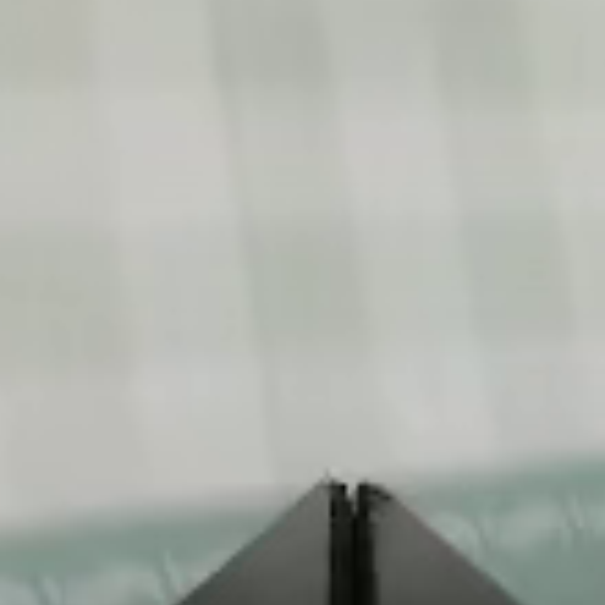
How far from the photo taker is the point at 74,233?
0.38 meters

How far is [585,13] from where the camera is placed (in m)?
0.46

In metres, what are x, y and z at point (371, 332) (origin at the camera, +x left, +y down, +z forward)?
(-0.021, 0.009, 0.406)

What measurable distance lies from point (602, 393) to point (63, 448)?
0.590ft

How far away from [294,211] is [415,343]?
0.06 m

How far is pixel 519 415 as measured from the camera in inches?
16.57

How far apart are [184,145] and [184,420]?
0.08 meters

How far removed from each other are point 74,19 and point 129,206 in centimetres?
5.6

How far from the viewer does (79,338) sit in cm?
37.0

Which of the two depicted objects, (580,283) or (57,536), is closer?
(57,536)

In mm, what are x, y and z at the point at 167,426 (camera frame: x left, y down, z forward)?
(38, 35, 375)

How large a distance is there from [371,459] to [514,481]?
0.165ft

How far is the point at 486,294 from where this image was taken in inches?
16.73

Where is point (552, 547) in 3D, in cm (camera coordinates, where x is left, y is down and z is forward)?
(-8.0, 7.8, 41.5)

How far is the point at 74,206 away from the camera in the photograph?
376 millimetres

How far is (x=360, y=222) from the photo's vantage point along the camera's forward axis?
412 millimetres

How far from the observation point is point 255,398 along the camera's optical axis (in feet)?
1.27

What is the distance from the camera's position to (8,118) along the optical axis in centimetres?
37.3

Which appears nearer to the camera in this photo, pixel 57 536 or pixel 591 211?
pixel 57 536

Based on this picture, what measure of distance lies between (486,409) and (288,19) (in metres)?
0.14
